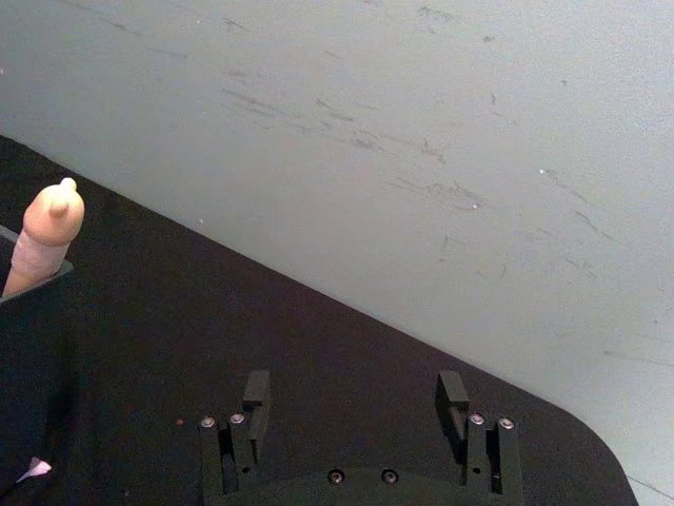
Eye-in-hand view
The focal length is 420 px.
How distant is the spot at pixel (190,363) from the spot at pixel (256,253) (cm)? Format: JSON
=> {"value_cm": 18.0}
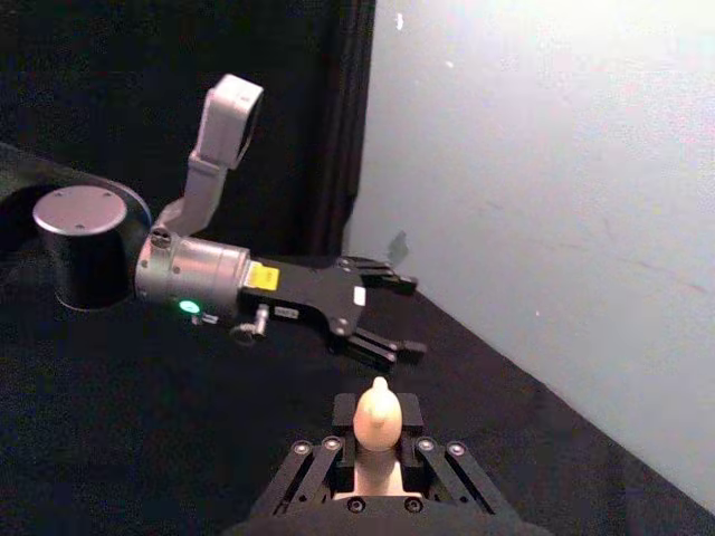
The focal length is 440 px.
How distant is the spot at pixel (688,433) from the spot at pixel (92,478) (cm)? Format: JSON
=> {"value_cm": 49.7}
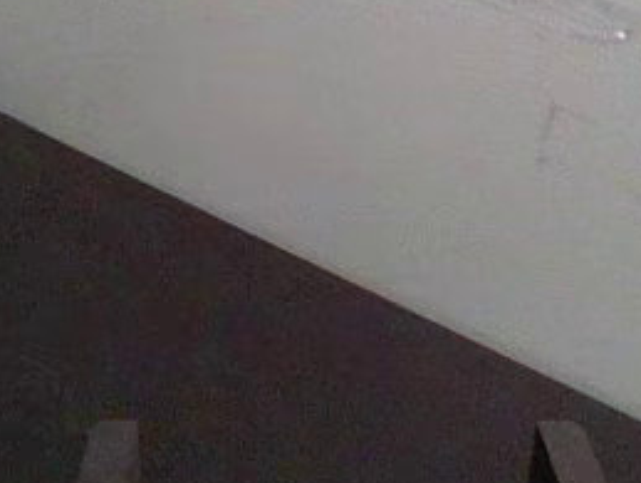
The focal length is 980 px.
How distant is the spot at pixel (355,87) from the spot at pixel (347,68) (cm)? Format: JSON
=> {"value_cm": 0.9}
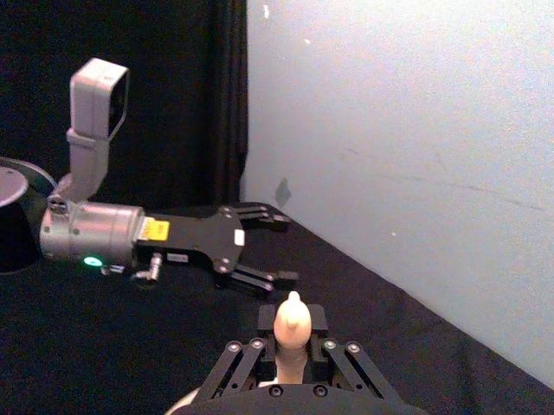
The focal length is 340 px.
How distant is the spot at pixel (131,44) from the spot at pixel (170,336) (cm)? Format: JSON
=> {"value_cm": 71.3}
